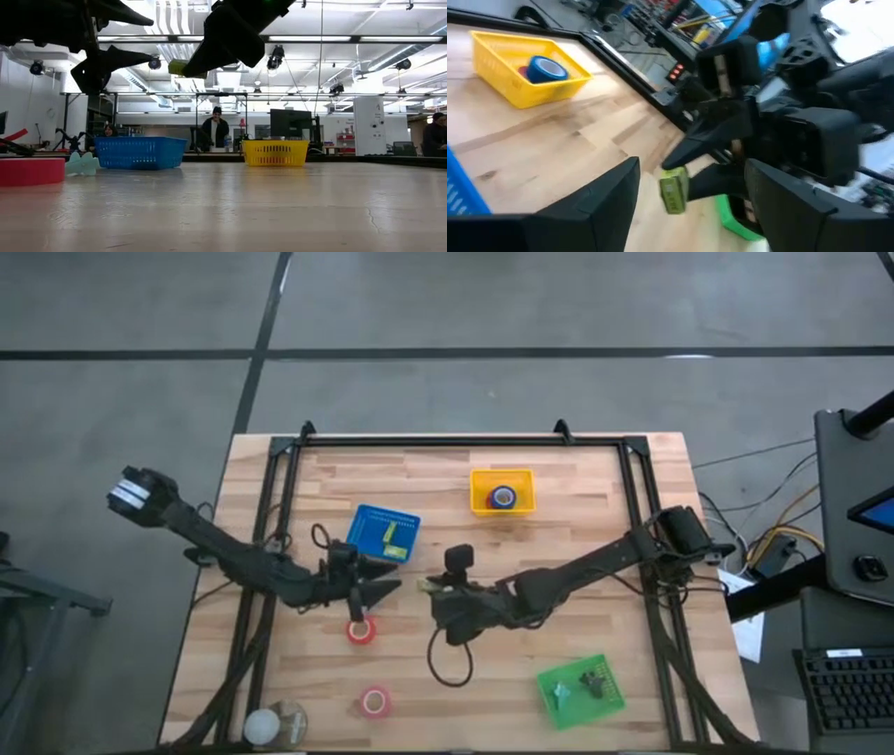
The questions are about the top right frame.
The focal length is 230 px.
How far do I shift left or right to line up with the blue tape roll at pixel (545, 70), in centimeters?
22.2 centimeters to the left.
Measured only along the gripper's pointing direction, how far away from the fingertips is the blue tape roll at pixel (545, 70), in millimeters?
284 millimeters.
